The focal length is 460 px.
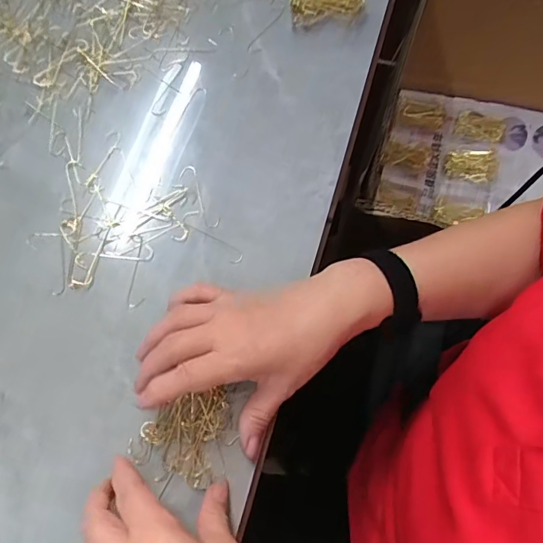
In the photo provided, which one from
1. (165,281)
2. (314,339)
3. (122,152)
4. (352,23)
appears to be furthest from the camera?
(352,23)

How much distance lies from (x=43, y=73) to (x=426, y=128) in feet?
1.777

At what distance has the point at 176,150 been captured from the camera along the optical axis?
1.354 ft

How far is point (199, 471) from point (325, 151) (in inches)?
11.09

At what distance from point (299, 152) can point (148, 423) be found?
25.6 centimetres

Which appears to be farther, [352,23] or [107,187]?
[352,23]

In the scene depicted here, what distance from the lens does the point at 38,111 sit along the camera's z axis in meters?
0.433

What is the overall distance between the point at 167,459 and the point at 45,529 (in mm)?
94

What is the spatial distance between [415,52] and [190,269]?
1.616ft

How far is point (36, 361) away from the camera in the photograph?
1.177ft

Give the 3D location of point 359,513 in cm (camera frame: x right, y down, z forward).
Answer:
(8.2, 22.8, 43.5)

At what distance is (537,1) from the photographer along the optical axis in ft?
1.802

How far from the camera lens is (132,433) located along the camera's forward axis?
339 mm

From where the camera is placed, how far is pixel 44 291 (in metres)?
0.379

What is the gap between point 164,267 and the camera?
15.00 inches

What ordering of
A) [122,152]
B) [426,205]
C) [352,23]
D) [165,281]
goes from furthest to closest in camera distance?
1. [426,205]
2. [352,23]
3. [122,152]
4. [165,281]

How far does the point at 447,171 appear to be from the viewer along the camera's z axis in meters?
0.688

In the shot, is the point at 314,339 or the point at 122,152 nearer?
the point at 314,339

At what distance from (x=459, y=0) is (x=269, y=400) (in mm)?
539

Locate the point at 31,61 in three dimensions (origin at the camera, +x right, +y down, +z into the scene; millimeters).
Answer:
(-234, -204, 451)

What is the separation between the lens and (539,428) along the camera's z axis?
0.230 meters

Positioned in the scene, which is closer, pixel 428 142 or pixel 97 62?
pixel 97 62

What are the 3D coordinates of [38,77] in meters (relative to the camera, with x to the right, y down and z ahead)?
(-0.224, -0.186, 0.445)
